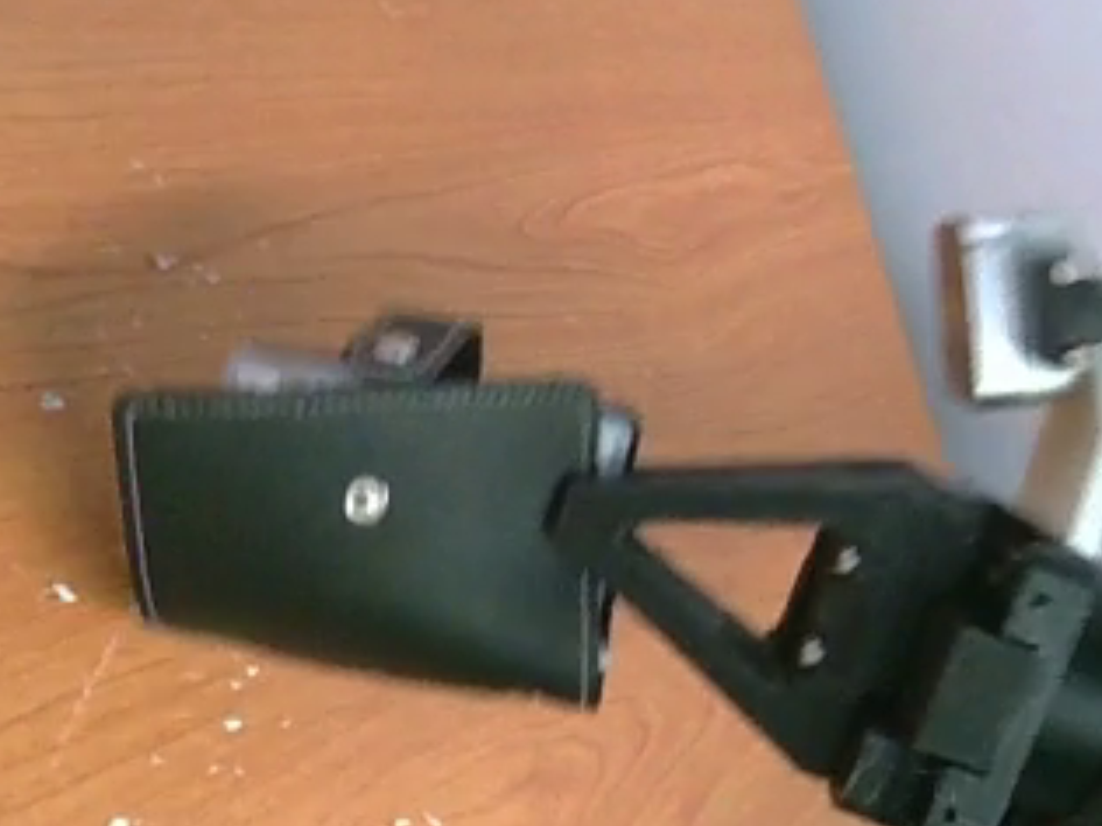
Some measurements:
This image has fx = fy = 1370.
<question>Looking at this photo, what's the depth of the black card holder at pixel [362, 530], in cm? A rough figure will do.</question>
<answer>Its depth is about 30 centimetres.</answer>
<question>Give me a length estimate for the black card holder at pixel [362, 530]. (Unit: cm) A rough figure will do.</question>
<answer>Somewhere around 9 centimetres.</answer>
